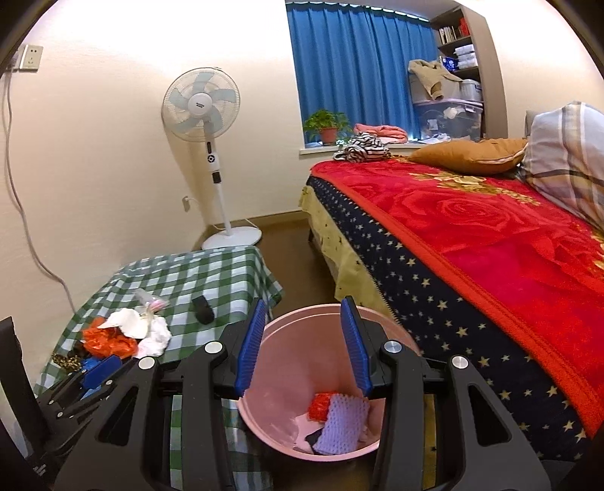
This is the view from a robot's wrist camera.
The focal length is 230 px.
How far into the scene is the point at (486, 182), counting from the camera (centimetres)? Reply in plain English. From the lens, the point at (486, 182) is about 49.3 cm away.
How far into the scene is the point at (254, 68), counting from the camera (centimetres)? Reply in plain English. From the lens, the point at (254, 68) is about 117.1 cm away.
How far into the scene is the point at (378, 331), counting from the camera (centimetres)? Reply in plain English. From the lens, the point at (378, 331) is about 8.9 cm away.
